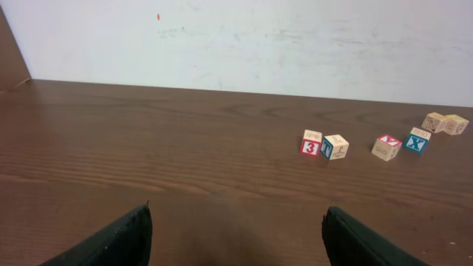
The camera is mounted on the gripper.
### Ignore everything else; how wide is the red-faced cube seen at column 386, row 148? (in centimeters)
Around 3.7 centimeters across.

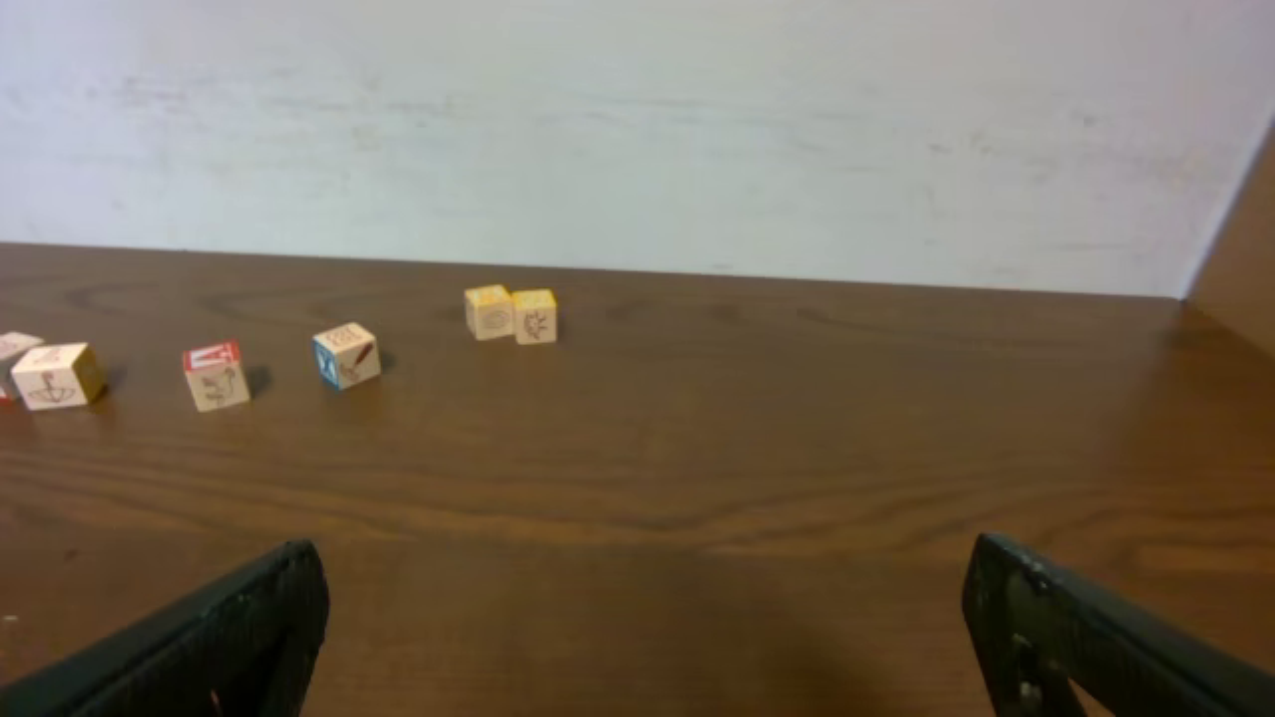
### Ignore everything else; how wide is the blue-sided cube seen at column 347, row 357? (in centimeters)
Around 3.9 centimeters across.

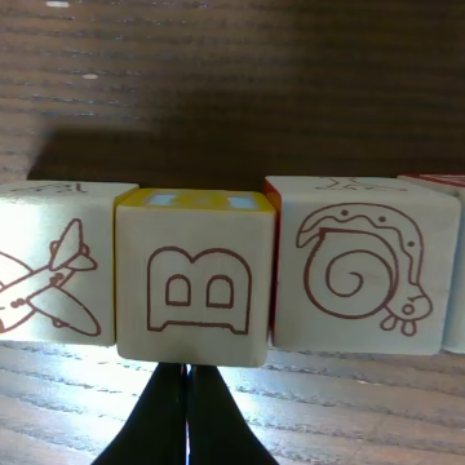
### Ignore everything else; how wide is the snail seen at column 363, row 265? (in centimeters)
Around 2.0 centimeters across.

